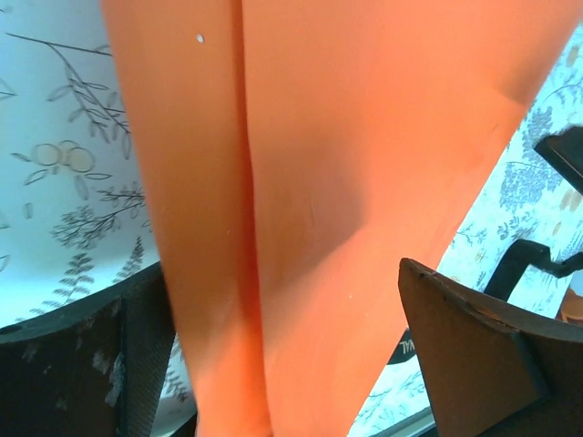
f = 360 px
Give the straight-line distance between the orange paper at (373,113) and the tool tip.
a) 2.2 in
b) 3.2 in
b) 3.2 in
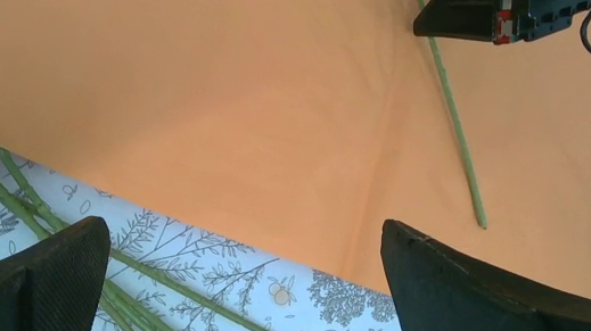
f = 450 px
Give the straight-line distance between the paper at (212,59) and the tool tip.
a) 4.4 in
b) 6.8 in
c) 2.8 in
b) 6.8 in
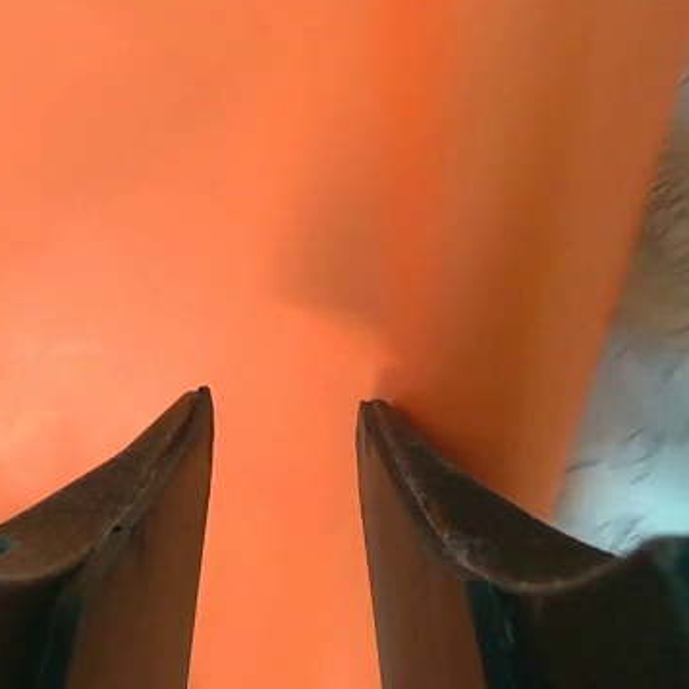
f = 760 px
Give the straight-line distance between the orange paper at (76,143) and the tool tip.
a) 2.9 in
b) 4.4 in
a) 2.9 in
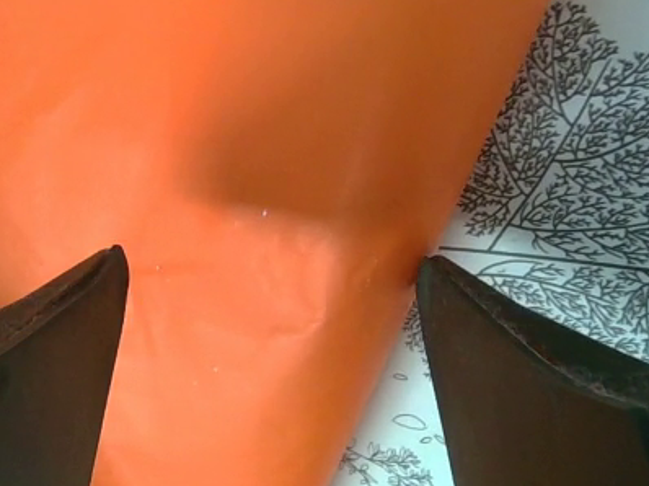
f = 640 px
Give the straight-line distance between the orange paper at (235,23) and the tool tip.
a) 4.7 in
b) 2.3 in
b) 2.3 in
